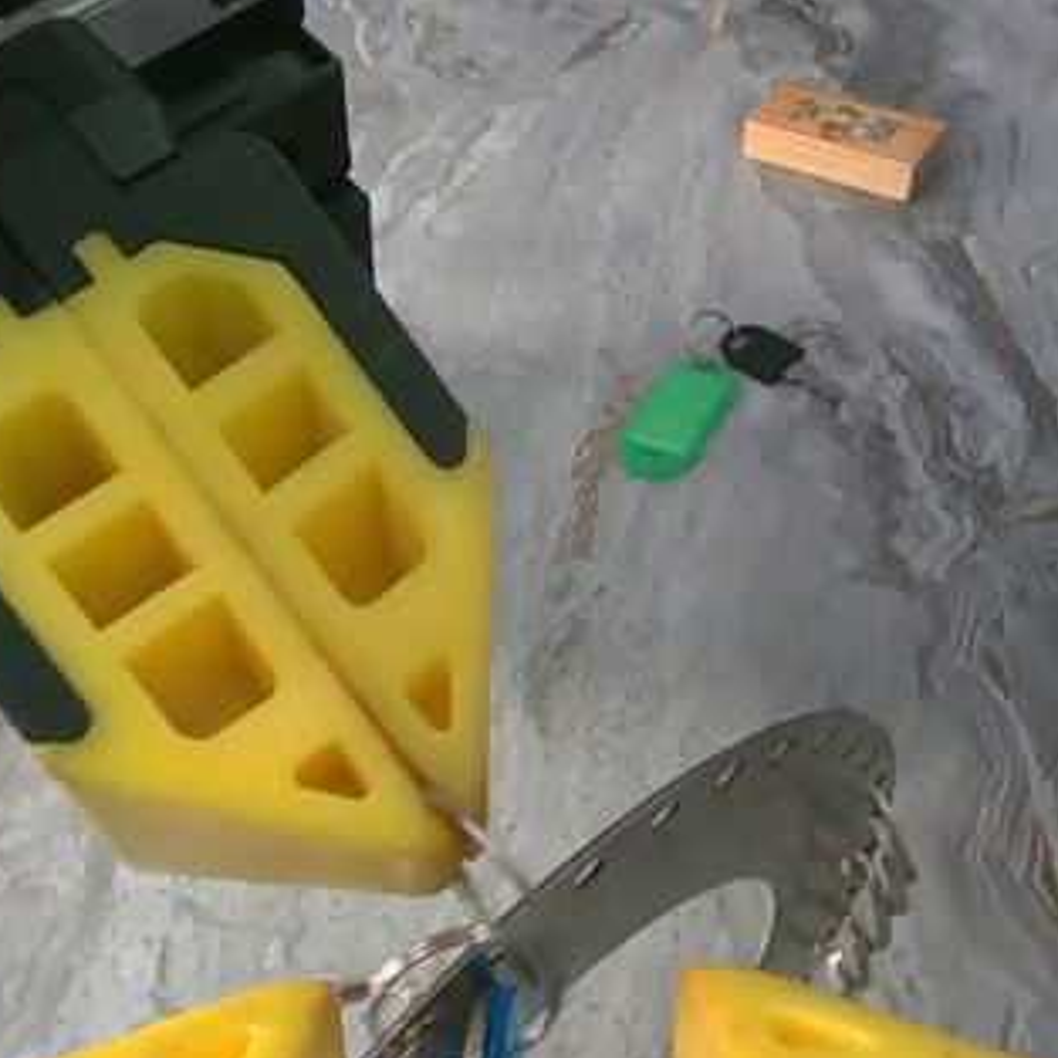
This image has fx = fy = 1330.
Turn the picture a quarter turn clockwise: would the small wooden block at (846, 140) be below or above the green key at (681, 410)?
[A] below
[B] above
[A]
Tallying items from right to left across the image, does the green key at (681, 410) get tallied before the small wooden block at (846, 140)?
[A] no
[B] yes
[A]
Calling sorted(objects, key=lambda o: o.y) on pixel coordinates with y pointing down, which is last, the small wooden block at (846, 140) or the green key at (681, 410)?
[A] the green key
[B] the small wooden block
[A]
